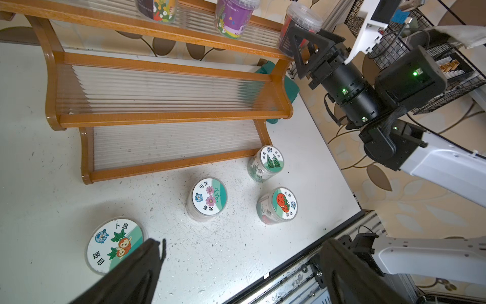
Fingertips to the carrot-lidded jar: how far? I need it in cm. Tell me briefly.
roughly 29.4 centimeters
